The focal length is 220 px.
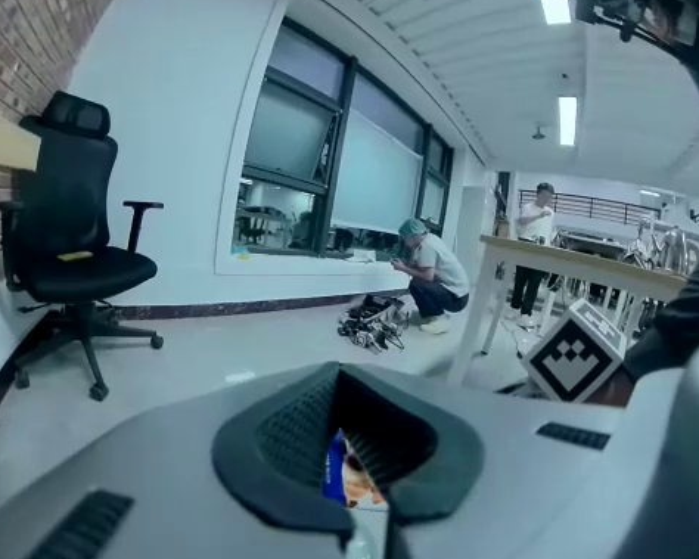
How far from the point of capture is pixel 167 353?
34.11 inches

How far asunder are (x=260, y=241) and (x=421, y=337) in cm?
156.5

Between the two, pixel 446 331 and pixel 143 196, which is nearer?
pixel 143 196

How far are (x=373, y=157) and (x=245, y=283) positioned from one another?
2061 mm

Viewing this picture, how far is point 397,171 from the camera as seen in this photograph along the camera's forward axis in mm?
2798

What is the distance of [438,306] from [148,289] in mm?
2017

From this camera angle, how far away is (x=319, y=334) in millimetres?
1461

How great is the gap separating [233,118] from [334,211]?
52.35 inches

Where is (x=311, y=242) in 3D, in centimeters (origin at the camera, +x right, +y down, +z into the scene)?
(-38.2, -37.5, 221.1)

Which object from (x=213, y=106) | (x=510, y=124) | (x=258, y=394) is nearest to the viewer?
(x=258, y=394)

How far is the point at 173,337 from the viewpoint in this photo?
997 mm

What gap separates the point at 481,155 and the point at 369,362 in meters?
4.75

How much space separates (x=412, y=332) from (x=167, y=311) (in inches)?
68.07

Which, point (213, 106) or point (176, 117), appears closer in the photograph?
point (176, 117)

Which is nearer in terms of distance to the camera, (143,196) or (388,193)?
(143,196)

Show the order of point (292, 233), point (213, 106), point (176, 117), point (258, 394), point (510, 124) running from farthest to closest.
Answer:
point (510, 124) > point (292, 233) > point (213, 106) > point (176, 117) > point (258, 394)

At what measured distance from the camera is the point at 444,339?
166.4cm

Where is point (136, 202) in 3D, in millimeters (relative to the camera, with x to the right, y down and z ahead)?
(-932, -318, 695)

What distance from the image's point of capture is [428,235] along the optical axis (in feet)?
5.69

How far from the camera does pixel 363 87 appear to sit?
202.4cm

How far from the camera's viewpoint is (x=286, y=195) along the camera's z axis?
6.261 feet

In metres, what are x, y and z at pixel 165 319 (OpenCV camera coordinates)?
(-1.123, 0.270, 1.122)

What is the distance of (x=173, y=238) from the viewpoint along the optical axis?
1058mm
